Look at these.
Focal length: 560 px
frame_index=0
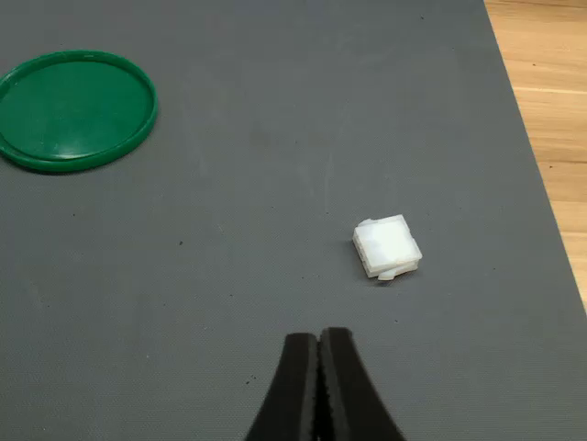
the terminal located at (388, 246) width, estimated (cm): 2.6
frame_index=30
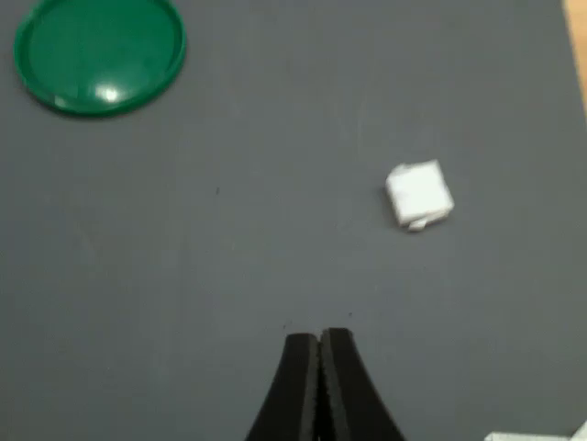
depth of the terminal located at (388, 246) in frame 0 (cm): 25.0
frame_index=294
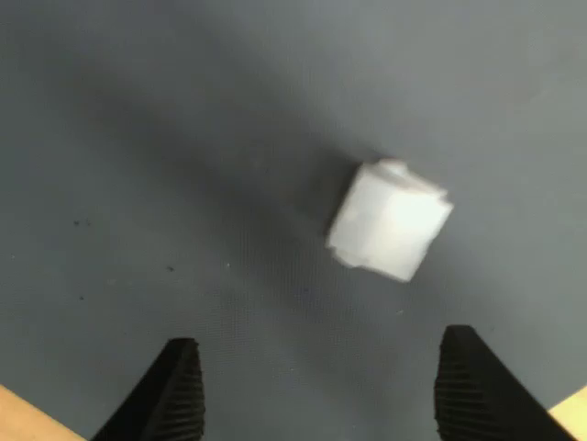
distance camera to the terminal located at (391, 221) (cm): 14.6
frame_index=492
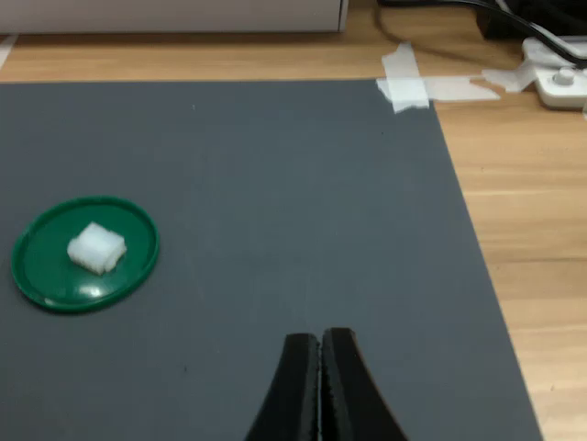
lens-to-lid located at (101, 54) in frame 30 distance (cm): 29.3
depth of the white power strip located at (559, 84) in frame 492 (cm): 45.0
